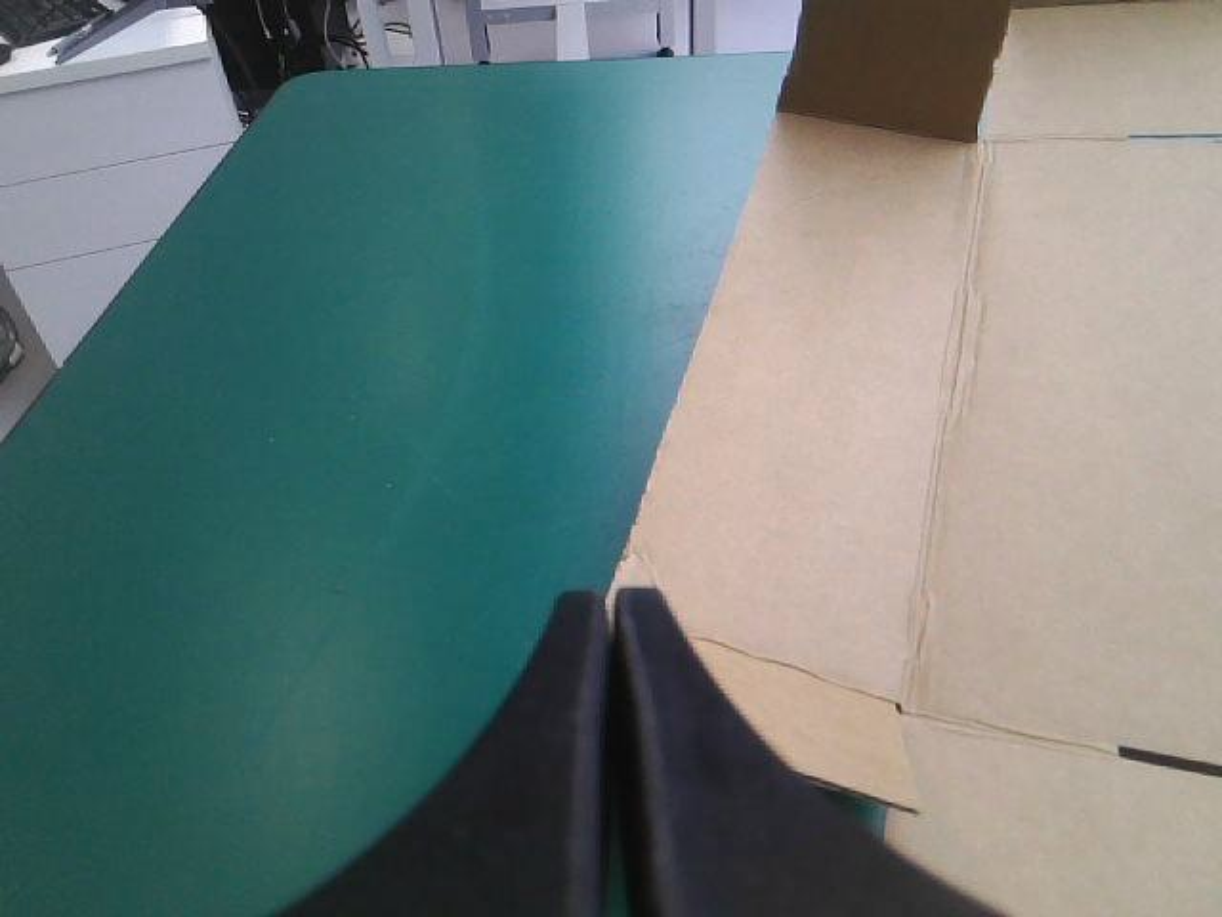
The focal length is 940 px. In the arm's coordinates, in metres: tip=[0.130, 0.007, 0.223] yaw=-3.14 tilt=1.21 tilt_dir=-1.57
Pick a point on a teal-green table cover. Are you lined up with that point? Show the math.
Teal-green table cover: pixel (344, 383)
Where the gripper would land if lowered vertically: below the image
Error right in the image ≈ -0.118 m
Error up in the image ≈ 0.270 m
Image right, in the arm's axes = (cos(yaw), sin(yaw)) = (cos(-3.14), sin(-3.14)) = (-1.000, -0.002)
Image up, in the arm's axes = (-sin(yaw), cos(yaw)) = (0.002, -1.000)
Move = error right * image right + error up * image up = -0.118 * (-1.000, -0.002) + 0.270 * (0.002, -1.000) = (0.119, -0.270) m
Goal = tip + move = (0.130, 0.007) + (0.119, -0.270) = (0.249, -0.263) m
Length of the move = sqrt(0.119^2 + (-0.270)^2) = 0.295 m
Lined up (within 0.02 m)? 0.295 >= 0.02, so no
